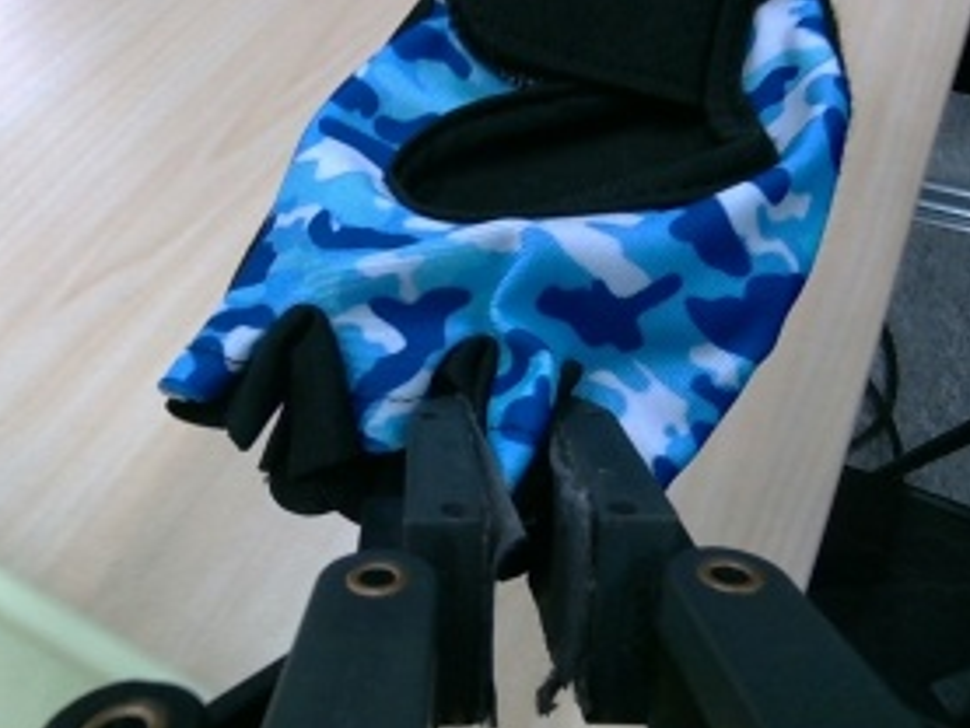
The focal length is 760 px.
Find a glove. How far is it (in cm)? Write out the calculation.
Location: (544, 222)
Opposite edges: (250, 250), (814, 250)
Span in pixels = 814 - 250 = 564 px
Physical span: about 7.3 cm
Depth = focal length * physical span / span in pixels = 760 * 7.3 / 564 = 9.8 cm
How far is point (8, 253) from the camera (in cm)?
29.4
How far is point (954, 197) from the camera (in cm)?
105.1
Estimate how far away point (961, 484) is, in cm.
83.8
